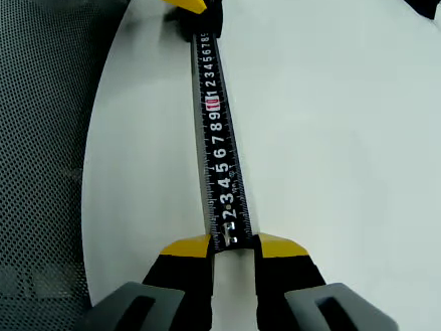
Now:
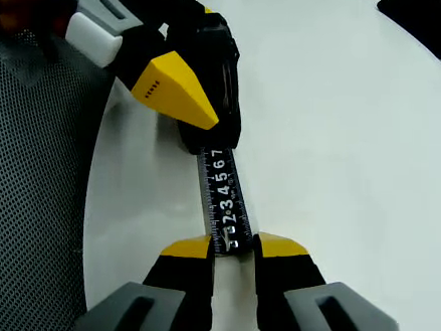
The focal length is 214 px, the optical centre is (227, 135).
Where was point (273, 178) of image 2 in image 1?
[247, 56]
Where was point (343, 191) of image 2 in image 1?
[302, 69]
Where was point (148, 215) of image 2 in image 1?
[150, 82]
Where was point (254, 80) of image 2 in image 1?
[239, 3]
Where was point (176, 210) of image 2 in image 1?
[172, 76]
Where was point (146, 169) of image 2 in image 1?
[151, 55]
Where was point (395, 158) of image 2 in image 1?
[352, 59]
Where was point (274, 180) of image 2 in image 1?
[247, 58]
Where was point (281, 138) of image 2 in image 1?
[255, 35]
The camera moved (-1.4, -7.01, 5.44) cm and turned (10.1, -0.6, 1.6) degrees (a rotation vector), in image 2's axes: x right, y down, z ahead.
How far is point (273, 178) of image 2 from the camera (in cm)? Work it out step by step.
Match in image 1: (247, 56)
Lens distortion: small
Corrected for the turn = (247, 56) rotated by (-10.1, 0.6, -1.6) degrees = (247, 96)
Shift in y = 96 - 178 = -82 px
Pixels from centre = 96 - 135 = -39 px
Depth = (focal length × move down - pixels from centre × move ahead) / shift = (214 × (-7.01) - (-39) × 5.44) / (-82) = (-1500.14 - (-212.16)) / (-82) = -1287.98 / (-82) = 15.7 cm
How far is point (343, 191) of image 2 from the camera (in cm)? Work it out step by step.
Match in image 1: (302, 69)
Lens distortion: too large to triangulate
Depth by eye ≈ 13.6 cm
